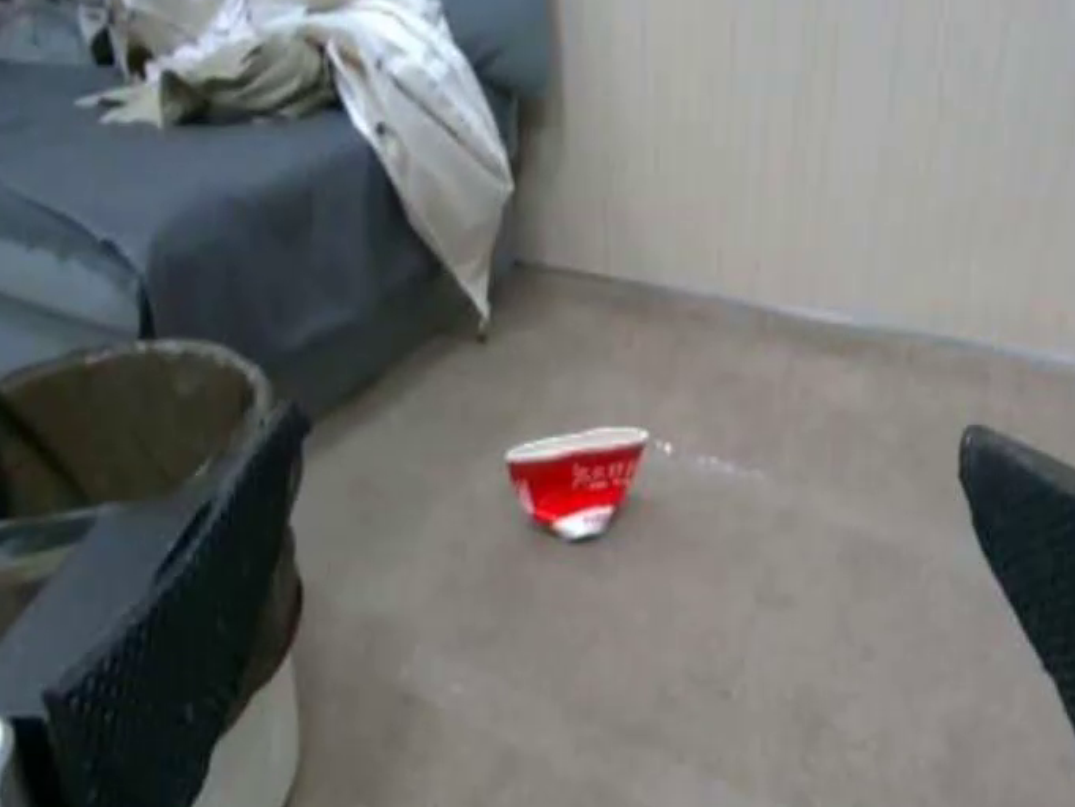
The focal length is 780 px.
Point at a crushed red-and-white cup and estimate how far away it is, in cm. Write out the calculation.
Location: (572, 480)
Opposite edges: (520, 498), (635, 474)
Apparent size = √((635 - 520)² + (498 - 474)²) = 117 px
Actual size ≈ 12.8 cm
Depth = focal length · actual size / apparent size = 780 · 12.8 / 117 = 85.3 cm
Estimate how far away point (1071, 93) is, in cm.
102.4
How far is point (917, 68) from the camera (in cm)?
109.4
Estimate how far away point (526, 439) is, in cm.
102.2
